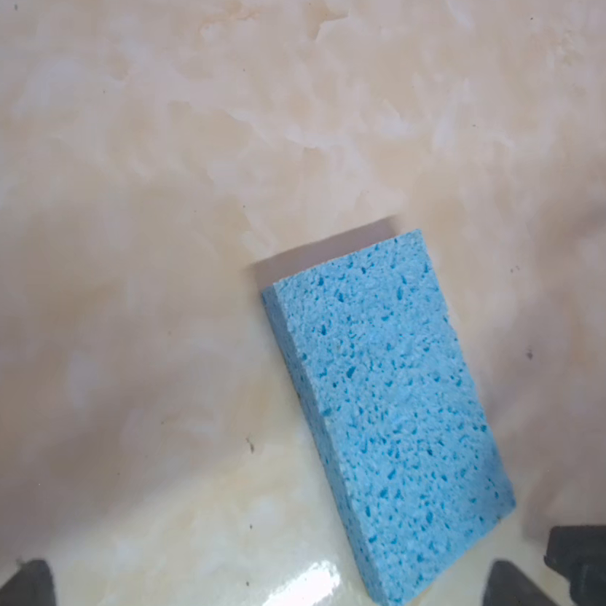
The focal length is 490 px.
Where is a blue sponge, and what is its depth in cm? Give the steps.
Location: (358, 317)
Edges: (338, 259), (448, 564)
Size in the image = √((448 − 338)² + (564 − 259)²) = 324 px
True size ≈ 11.7 cm
Distance from the camera = focal length × true size ÷ size in the image = 490 × 11.7 ÷ 324 = 17.7 cm
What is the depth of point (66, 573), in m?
0.145
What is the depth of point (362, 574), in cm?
18.5
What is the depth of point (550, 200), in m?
0.274
